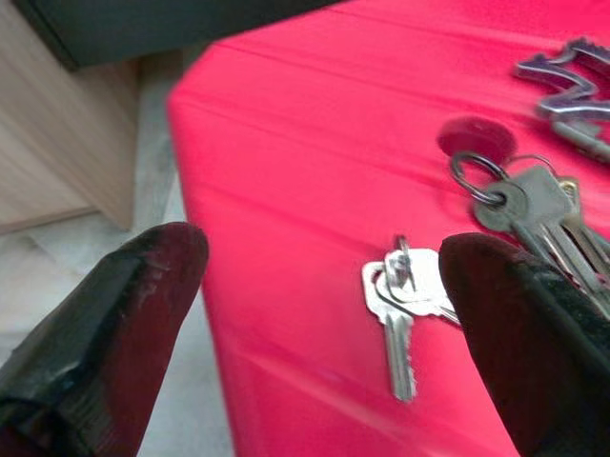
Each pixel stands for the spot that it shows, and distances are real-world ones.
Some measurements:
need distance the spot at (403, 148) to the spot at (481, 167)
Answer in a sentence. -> I'd say 3.3 cm.
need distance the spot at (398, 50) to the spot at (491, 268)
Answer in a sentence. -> I'd say 15.6 cm.
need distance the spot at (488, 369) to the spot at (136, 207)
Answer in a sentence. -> I'd say 73.7 cm.
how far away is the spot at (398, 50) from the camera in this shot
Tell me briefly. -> Close to 19.9 cm.
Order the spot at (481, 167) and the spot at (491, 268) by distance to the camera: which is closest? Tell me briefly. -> Closer: the spot at (491, 268)
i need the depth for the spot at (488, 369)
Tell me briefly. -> Estimated at 8.0 cm.
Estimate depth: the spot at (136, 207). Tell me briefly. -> Depth: 72.4 cm.
